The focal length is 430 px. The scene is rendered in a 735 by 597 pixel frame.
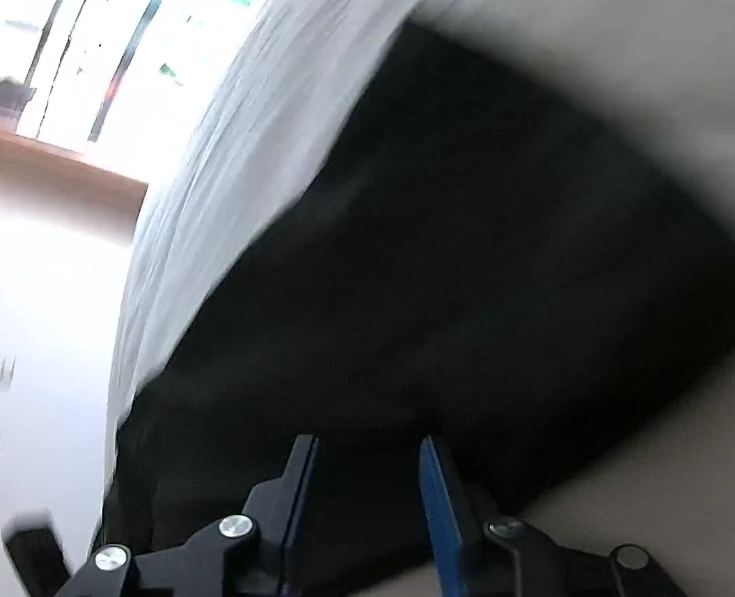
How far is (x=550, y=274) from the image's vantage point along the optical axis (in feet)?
0.393

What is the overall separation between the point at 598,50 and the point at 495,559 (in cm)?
16.5

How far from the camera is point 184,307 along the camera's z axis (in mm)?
423

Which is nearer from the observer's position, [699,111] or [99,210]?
[699,111]

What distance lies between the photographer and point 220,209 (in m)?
0.427

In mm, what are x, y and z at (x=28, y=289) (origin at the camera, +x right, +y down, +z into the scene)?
(-1701, -86, 1698)

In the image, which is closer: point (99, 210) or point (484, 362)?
point (484, 362)

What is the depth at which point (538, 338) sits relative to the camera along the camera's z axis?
0.117 meters

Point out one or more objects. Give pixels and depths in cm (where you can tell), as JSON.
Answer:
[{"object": "wooden sill", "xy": [23, 161], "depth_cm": 215.1}, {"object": "pants", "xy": [475, 272]}, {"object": "window", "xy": [92, 8]}]

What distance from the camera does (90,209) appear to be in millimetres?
2521

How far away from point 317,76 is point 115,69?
3.463m

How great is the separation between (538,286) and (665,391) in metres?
0.049

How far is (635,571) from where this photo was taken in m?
0.062

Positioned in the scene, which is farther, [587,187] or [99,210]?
[99,210]

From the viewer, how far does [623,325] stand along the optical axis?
9.9 cm

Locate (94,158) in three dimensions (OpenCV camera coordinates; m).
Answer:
(-1.907, -1.022, 2.504)

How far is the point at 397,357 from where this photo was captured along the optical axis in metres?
0.153

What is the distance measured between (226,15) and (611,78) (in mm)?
3512
